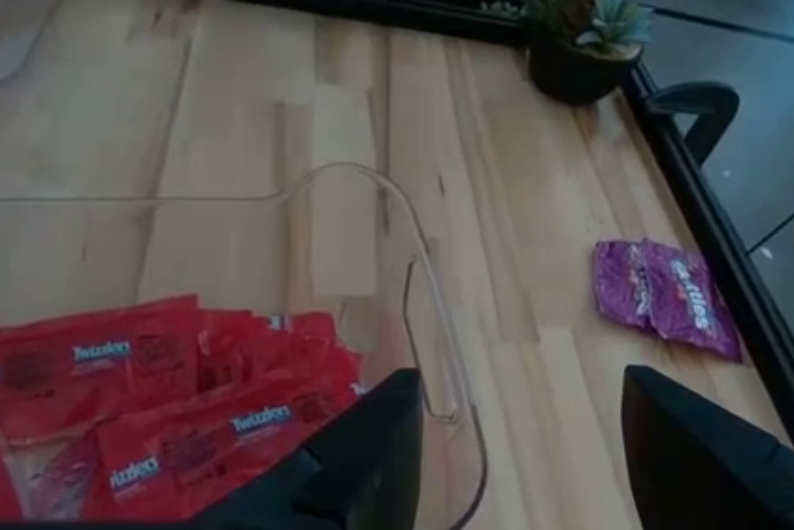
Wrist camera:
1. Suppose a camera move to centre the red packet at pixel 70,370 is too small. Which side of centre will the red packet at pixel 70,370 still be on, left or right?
Left.
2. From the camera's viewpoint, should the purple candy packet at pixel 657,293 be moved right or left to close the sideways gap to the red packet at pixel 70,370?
Left.
